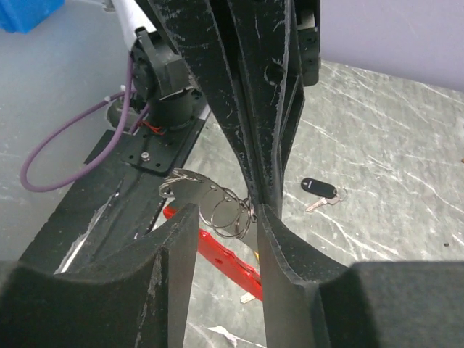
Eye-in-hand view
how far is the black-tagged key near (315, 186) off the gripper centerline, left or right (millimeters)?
The off-center distance of the black-tagged key near (315, 186) from the gripper centerline is 109 millimeters to the right.
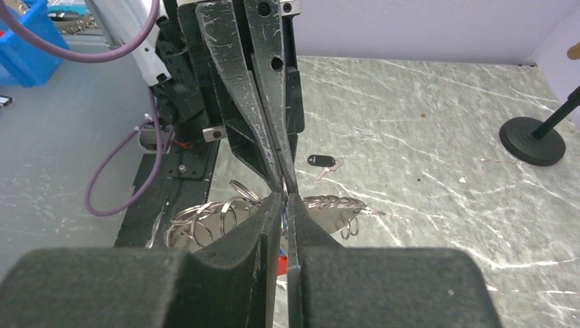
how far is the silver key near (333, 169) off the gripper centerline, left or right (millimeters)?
The off-center distance of the silver key near (333, 169) from the gripper centerline is 71 millimeters to the right.
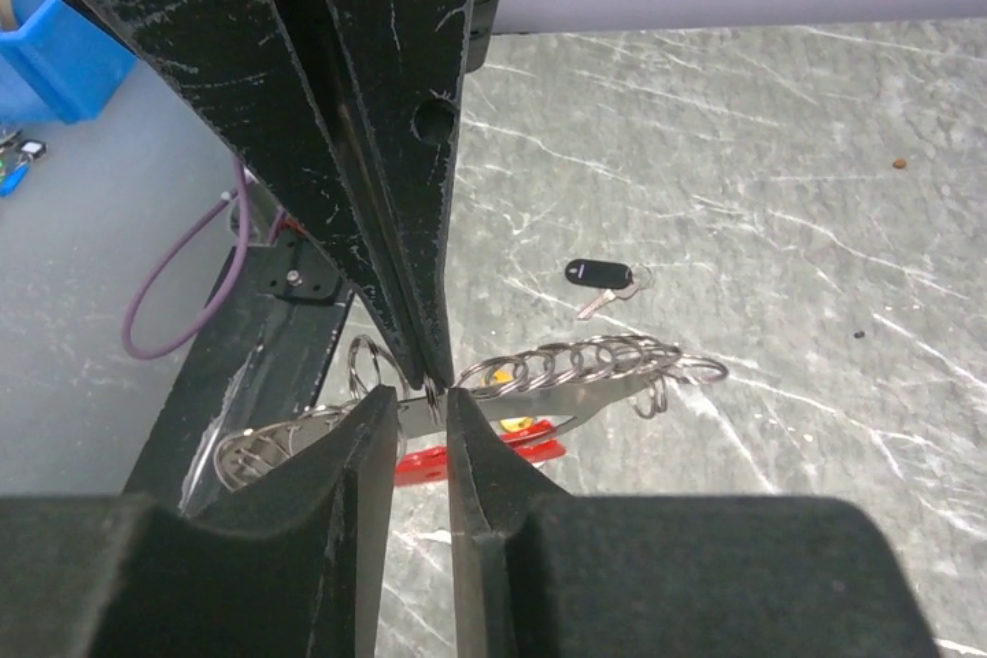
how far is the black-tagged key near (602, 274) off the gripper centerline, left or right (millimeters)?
The off-center distance of the black-tagged key near (602, 274) from the gripper centerline is 125 millimeters to the right.
